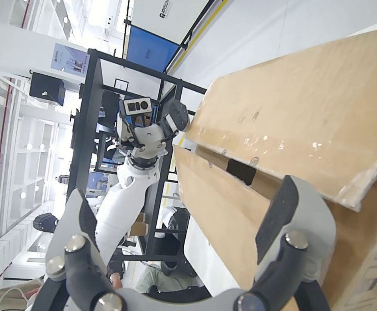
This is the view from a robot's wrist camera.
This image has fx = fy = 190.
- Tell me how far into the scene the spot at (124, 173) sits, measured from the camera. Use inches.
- Approx. 18.7 in
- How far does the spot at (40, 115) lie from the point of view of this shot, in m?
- Approx. 4.292 m
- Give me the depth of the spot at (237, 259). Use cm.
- Approx. 16.1 cm
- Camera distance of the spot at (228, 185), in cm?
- Approx. 19.3 cm
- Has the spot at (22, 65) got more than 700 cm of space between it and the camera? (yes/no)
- No
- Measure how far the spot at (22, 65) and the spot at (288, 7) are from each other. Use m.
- Approx. 3.577 m
